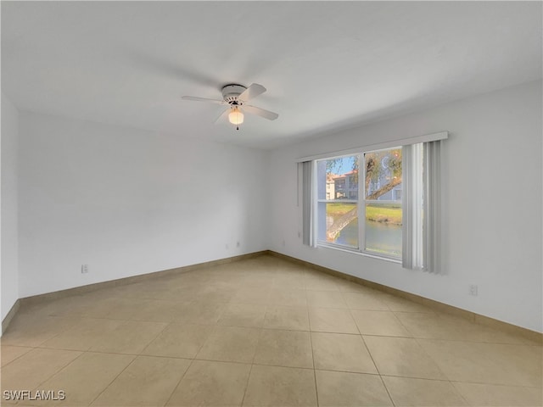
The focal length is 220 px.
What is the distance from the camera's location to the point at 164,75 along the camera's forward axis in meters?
1.96

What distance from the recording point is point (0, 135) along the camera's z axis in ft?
7.24

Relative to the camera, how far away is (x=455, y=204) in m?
2.52

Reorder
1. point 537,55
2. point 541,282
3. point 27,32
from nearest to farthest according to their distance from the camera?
point 27,32 → point 537,55 → point 541,282

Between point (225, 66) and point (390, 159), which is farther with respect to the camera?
point (390, 159)

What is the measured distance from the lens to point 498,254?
2.26 metres

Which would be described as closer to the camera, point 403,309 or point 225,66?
point 225,66

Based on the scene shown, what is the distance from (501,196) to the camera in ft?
7.35

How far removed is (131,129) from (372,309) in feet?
14.3

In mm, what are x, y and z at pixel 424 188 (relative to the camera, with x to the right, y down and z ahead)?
(1934, -188, 2729)

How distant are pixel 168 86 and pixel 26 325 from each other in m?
2.93

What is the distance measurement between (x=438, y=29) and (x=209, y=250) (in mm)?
4317

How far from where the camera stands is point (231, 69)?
186cm

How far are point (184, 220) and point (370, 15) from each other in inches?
151

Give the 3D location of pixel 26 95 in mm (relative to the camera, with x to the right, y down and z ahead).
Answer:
(-2645, -1169, 2334)

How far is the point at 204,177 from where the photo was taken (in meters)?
4.29

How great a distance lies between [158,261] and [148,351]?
81.7 inches

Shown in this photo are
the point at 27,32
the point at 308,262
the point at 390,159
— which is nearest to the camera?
the point at 27,32

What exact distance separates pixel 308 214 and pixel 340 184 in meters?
0.84

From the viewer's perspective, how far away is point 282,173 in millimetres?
4902

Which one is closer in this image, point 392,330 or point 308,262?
point 392,330

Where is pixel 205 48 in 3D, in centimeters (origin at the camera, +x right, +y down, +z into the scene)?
(-49, -115, 160)

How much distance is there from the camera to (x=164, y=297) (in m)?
2.99
